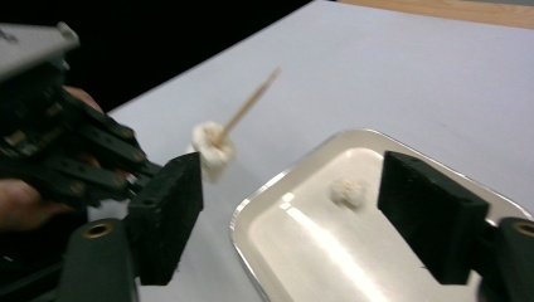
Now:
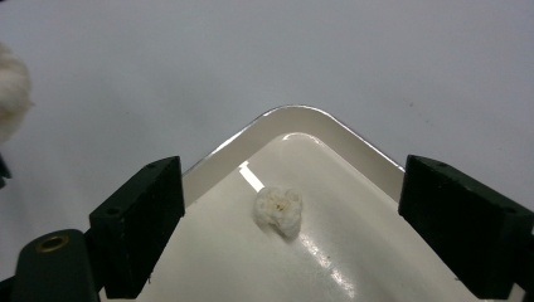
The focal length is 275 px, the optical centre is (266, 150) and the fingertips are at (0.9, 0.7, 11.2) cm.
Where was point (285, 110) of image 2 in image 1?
[348, 131]
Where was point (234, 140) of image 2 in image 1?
[316, 151]
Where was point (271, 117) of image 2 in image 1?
[339, 137]
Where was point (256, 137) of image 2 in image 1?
[330, 151]
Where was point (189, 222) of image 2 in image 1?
[286, 203]
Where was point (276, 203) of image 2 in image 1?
[346, 186]
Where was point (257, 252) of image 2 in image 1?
[334, 218]
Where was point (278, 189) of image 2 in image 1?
[347, 178]
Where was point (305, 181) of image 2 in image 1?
[365, 176]
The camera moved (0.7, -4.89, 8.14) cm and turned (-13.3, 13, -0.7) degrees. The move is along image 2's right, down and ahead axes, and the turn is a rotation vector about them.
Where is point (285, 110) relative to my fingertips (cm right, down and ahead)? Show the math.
Same point in image 1: (348, 131)
Lens distortion: small
With the camera's turn undone = (348, 131) rotated by (13.3, -13, 0.7) degrees = (286, 67)
Parallax in y = 67 - 110 = -43 px
Pixels from centre = 67 - 150 = -83 px
Depth = (focal length * move down - pixels from centre * move ahead) / parallax = (275 * (-4.89) - (-83) * 8.14) / (-43) = (-1344.75 - (-675.62)) / (-43) = -669.13 / (-43) = 15.6 cm
Right of the camera = (x - centre x) * depth / focal length = (285 - 266) * 15.6 / 275 = 1.1 cm
Down from the camera = (y - centre y) * depth / focal length = (110 - 150) * 15.6 / 275 = -2.3 cm
Offset = (right, down, depth) - fingertips = (1.1, -2.3, 15.6) - (0.9, 0.7, 11.2) = (0.2, -3.0, 4.4) cm
Is that point where the fingertips would close? no
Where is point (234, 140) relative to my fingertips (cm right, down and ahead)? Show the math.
Same point in image 1: (316, 151)
Lens distortion: small
With the camera's turn undone = (316, 151) rotated by (13.3, -13, 0.7) degrees = (254, 86)
Parallax in y = 86 - 140 = -54 px
Pixels from centre = 86 - 150 = -64 px
Depth = (focal length * move down - pixels from centre * move ahead) / parallax = (275 * (-4.89) - (-64) * 8.14) / (-54) = (-1344.75 - (-520.96)) / (-54) = -823.79 / (-54) = 15.3 cm
Right of the camera = (x - centre x) * depth / focal length = (234 - 266) * 15.3 / 275 = -1.8 cm
Down from the camera = (y - centre y) * depth / focal length = (140 - 150) * 15.3 / 275 = -0.6 cm
Offset = (right, down, depth) - fingertips = (-1.8, -0.6, 15.3) - (0.9, 0.7, 11.2) = (-2.7, -1.3, 4.1) cm
Is that point where the fingertips would close? no
